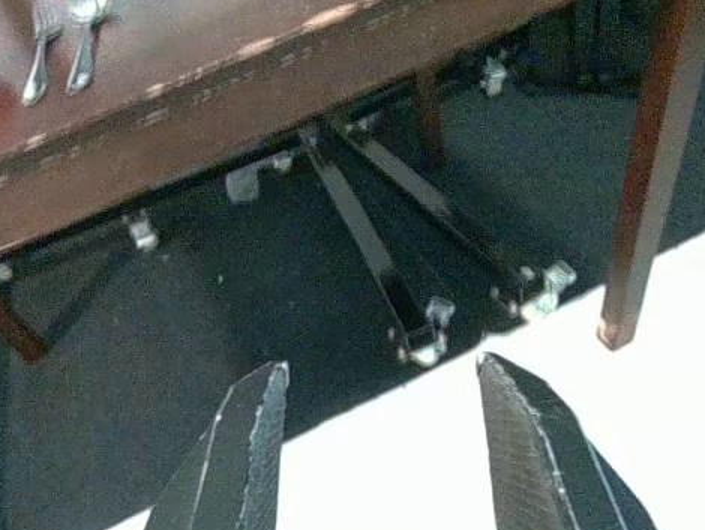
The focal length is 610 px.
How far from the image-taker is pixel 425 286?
1.16 metres

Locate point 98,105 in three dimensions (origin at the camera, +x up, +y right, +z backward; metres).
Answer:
(0.111, -0.177, -0.427)

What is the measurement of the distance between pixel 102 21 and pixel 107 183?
0.20 metres

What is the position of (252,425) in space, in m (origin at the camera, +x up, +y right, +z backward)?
(-0.023, -0.014, -0.086)

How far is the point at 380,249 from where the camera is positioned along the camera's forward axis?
1.08 meters

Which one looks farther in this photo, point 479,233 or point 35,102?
point 479,233

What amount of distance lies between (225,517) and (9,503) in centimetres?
115.9

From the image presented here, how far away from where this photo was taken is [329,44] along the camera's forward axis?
17.93 inches

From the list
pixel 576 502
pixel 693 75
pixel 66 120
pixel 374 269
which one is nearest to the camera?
pixel 576 502

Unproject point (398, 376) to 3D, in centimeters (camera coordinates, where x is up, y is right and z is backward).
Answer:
(-19.2, 7.8, -105.9)

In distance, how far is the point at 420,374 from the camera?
105.3cm

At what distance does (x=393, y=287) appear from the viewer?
1.01 m

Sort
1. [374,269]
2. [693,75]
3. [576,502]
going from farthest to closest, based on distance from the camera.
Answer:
[374,269], [693,75], [576,502]

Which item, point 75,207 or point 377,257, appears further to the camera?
point 377,257

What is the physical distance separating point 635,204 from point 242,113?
559mm

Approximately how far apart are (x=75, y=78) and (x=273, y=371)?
1.435 feet

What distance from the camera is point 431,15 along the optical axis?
18.69 inches

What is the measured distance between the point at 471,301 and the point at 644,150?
444mm

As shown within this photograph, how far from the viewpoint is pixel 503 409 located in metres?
0.10

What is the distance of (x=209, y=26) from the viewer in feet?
1.61

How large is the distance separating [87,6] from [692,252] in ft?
3.40

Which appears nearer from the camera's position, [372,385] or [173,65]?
[173,65]

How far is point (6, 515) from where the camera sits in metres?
0.99
